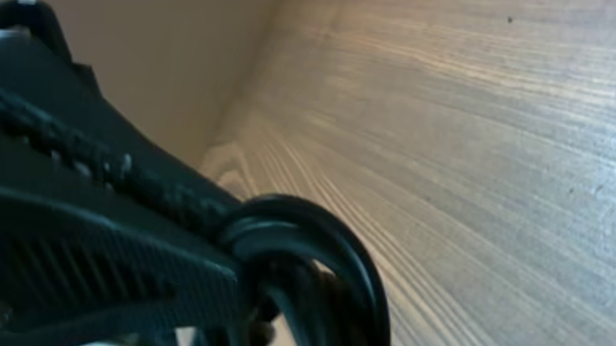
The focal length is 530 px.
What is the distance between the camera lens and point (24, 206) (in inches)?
3.66

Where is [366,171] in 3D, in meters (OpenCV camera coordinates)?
(0.049, -0.001, 0.430)

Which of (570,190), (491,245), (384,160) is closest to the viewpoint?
(570,190)

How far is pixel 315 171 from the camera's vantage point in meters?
0.510

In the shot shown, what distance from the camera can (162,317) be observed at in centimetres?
10.4

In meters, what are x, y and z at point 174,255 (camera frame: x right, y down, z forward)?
(-0.023, 0.015, 0.094)

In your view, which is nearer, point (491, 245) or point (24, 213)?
point (24, 213)

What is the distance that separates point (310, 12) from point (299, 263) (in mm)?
640

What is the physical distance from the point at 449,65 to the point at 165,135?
0.567m

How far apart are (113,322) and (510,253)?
0.221 meters

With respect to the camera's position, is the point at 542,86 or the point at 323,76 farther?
the point at 323,76

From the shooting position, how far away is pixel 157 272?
0.321ft

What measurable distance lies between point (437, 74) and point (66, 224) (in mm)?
342

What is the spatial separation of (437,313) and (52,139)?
24.7cm

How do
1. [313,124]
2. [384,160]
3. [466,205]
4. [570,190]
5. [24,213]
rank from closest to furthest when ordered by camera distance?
[24,213] → [570,190] → [466,205] → [384,160] → [313,124]

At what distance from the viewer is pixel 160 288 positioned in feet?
0.333

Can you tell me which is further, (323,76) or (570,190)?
(323,76)

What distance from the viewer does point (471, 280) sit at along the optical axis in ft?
0.942

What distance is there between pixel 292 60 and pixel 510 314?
1.614 ft

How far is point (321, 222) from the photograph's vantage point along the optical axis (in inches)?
3.66

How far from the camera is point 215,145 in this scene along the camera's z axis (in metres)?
0.852

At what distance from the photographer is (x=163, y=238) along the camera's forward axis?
9.4 cm

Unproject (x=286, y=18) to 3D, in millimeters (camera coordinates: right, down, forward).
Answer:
(-29, -222, 776)
